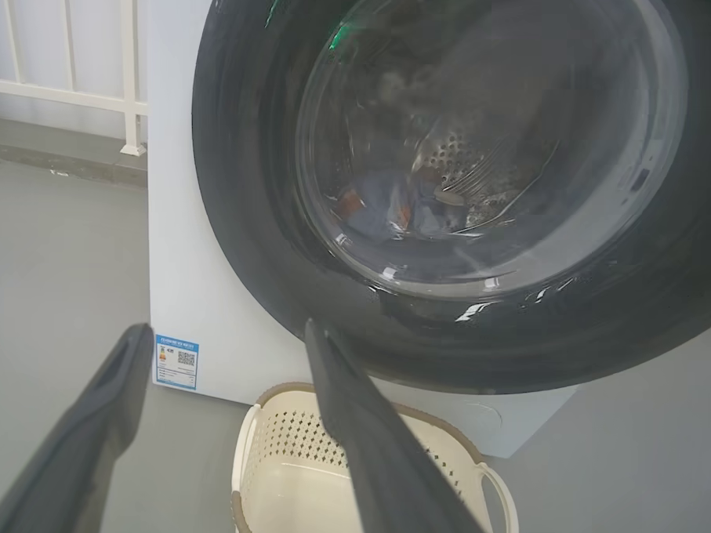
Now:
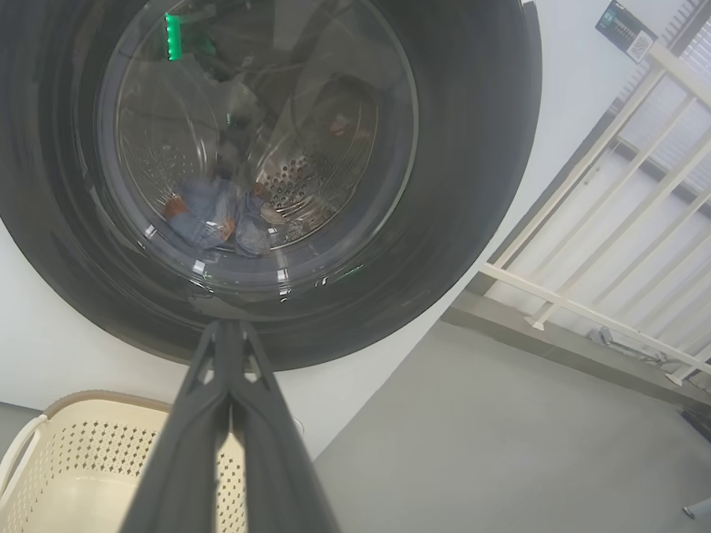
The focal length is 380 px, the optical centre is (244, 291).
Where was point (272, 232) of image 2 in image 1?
[451, 215]
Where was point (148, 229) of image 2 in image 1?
[338, 237]
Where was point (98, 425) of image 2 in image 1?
[296, 414]
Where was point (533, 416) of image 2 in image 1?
out of view
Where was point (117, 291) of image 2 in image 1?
[314, 290]
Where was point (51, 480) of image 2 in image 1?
[260, 463]
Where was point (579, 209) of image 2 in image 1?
out of view
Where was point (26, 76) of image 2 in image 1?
[237, 116]
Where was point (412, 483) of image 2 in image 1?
[636, 481]
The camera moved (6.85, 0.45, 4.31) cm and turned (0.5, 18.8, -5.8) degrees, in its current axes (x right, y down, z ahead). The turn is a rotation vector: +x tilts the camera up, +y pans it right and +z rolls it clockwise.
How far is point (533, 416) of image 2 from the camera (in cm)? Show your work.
Same point in image 1: out of view, so can't triangulate
Estimated depth ≈ 115.0 cm
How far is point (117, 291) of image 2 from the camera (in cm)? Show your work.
Same point in image 1: (314, 290)
Lens distortion: small
Corrected for the turn = (314, 290) rotated by (-0.5, -18.8, 5.8) degrees = (188, 294)
Parallax in x = 188 - 117 = 71 px
Pixels from centre = 188 - 244 = -56 px
Depth = (focal length * move right - pixels from centre * move ahead) / parallax = (380 * 6.85 - (-56) * 4.31) / 71 = (2603 - (-241.36)) / 71 = 2844.36 / 71 = 40.1 cm
